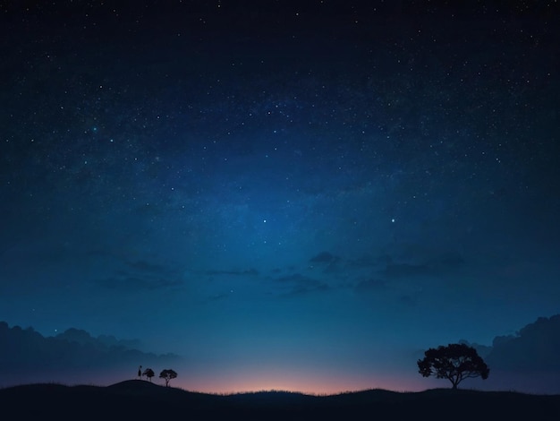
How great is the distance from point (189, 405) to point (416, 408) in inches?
815

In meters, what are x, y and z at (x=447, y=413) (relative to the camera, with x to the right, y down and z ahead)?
(14.50, 17.52, 44.53)

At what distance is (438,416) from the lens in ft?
144

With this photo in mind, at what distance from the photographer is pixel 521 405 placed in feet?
155

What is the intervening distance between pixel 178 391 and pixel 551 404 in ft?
120

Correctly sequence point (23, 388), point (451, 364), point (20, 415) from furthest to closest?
point (451, 364) > point (23, 388) > point (20, 415)

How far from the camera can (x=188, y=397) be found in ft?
169

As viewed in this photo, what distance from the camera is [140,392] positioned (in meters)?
53.1

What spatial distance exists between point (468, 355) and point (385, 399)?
24452 mm

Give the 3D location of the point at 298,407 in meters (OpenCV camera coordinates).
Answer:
(1.70, 18.25, 47.88)

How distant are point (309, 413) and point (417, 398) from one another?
11986mm

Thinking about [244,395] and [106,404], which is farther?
[244,395]

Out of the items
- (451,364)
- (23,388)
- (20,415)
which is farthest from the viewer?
(451,364)

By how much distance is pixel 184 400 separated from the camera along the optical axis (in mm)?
49406

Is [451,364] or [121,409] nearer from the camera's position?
[121,409]

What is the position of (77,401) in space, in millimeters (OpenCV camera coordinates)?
(-17999, 16966, 45750)

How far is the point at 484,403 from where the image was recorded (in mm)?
47438

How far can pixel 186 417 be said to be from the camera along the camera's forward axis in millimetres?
42625

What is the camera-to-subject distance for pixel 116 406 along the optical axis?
149 feet

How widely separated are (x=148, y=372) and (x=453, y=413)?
47.8 metres

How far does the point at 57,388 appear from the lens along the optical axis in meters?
50.5

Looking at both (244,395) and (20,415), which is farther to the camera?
(244,395)

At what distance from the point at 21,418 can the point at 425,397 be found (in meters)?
36.0
